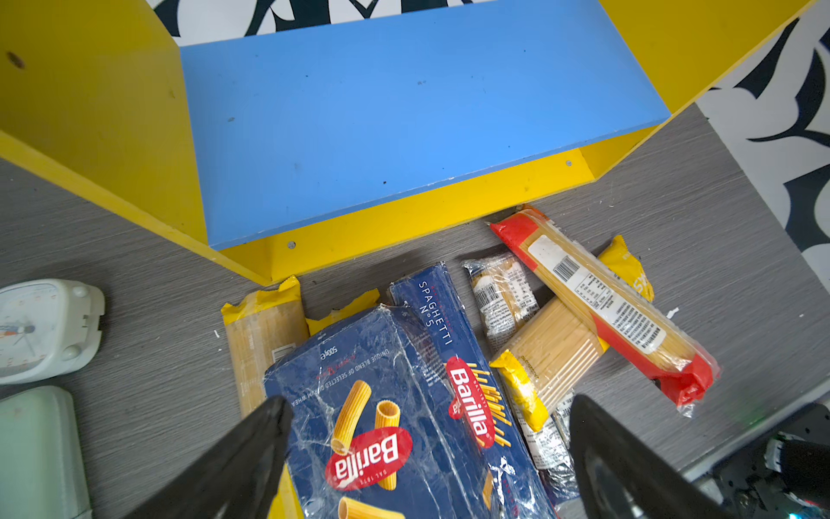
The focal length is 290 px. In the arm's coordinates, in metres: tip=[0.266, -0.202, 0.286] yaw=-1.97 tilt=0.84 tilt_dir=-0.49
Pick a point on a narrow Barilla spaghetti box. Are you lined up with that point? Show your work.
Narrow Barilla spaghetti box: at (454, 359)
Going straight down, the gripper lands at: (401, 386)
Offset right in the picture ~ 0.056 m
Offset up in the picture ~ 0.021 m
Picture right, in the arm's axes = (cos(yaw), sin(yaw)) = (cos(-1.97), sin(-1.97)) = (-0.389, -0.921)
Picture up, in the arm's axes = (-sin(yaw), cos(yaw)) = (0.921, -0.389)
Move = offset right * picture right + offset up * picture up = 0.056 * (-0.389, -0.921) + 0.021 * (0.921, -0.389) = (-0.002, -0.060) m
New position = tip + move = (0.266, -0.202) + (-0.002, -0.060) = (0.264, -0.262) m
Length of the move = sqrt((-0.002)**2 + (-0.060)**2) = 0.060 m
Lined up (within 0.02 m)? 0.060 >= 0.02, so no
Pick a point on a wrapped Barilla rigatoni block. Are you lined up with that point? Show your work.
Wrapped Barilla rigatoni block: at (373, 427)
Going straight down, the gripper lands at: (401, 386)
Offset right in the picture ~ -0.023 m
Offset up in the picture ~ -0.030 m
Picture right, in the arm's axes = (cos(yaw), sin(yaw)) = (cos(-1.97), sin(-1.97)) = (-0.389, -0.921)
Picture up, in the arm's axes = (-sin(yaw), cos(yaw)) = (0.921, -0.389)
Move = offset right * picture right + offset up * picture up = -0.023 * (-0.389, -0.921) + (-0.030) * (0.921, -0.389) = (-0.019, 0.033) m
New position = tip + move = (0.266, -0.202) + (-0.019, 0.033) = (0.247, -0.169) m
Length of the move = sqrt((-0.019)**2 + 0.033**2) = 0.038 m
Lined up (within 0.02 m)? 0.038 >= 0.02, so no
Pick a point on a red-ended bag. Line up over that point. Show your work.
Red-ended bag: at (606, 305)
Going straight down, the gripper lands at: (401, 386)
Offset right in the picture ~ 0.232 m
Offset up in the picture ~ 0.074 m
Picture right, in the arm's axes = (cos(yaw), sin(yaw)) = (cos(-1.97), sin(-1.97)) = (-0.389, -0.921)
Picture up, in the arm's axes = (-sin(yaw), cos(yaw)) = (0.921, -0.389)
Move = offset right * picture right + offset up * picture up = 0.232 * (-0.389, -0.921) + 0.074 * (0.921, -0.389) = (-0.022, -0.242) m
New position = tip + move = (0.266, -0.202) + (-0.022, -0.242) = (0.244, -0.444) m
Length of the move = sqrt((-0.022)**2 + (-0.242)**2) = 0.243 m
Lined up already (within 0.02 m)? 0.243 >= 0.02, so no
